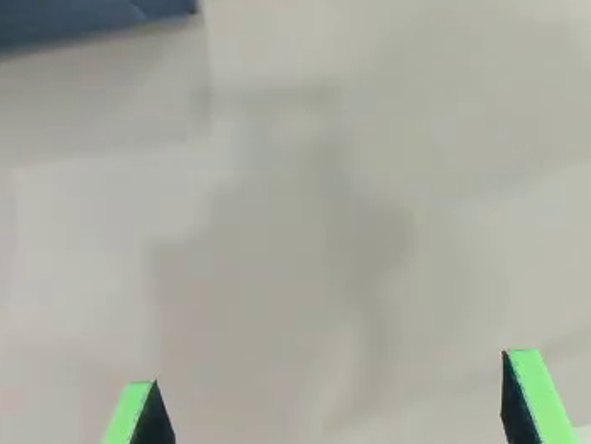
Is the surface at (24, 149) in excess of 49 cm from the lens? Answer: no
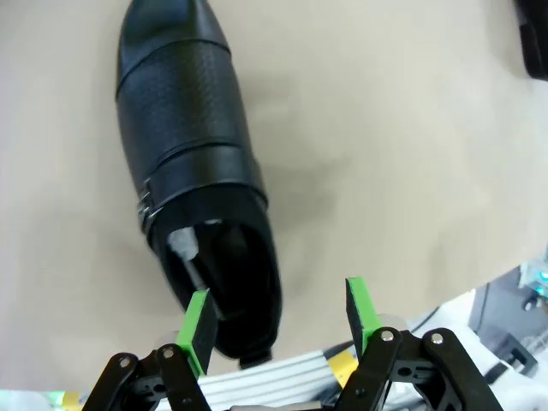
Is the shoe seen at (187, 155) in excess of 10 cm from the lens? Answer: yes
